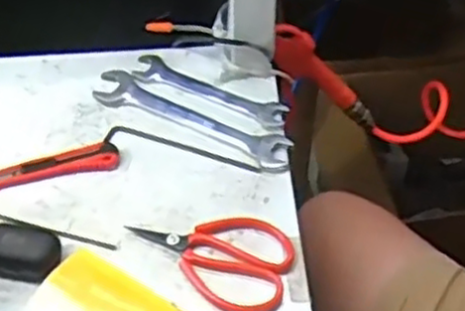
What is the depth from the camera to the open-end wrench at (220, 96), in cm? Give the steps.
Opposite edges: (140, 62), (284, 118)
Actual span across the line of sight ≈ 14.6 cm
Apparent span = sqrt((284 - 140)^2 + (118 - 62)^2) = 155 px
Focal length ≈ 730 px
Depth = focal length * actual span / apparent span = 730 * 14.6 / 155 = 68.8 cm
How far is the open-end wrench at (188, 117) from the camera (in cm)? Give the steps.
Opposite edges: (94, 90), (286, 165)
Actual span across the line of sight ≈ 18.7 cm
Apparent span = sqrt((286 - 94)^2 + (165 - 90)^2) = 206 px
Depth = focal length * actual span / apparent span = 730 * 18.7 / 206 = 66.3 cm
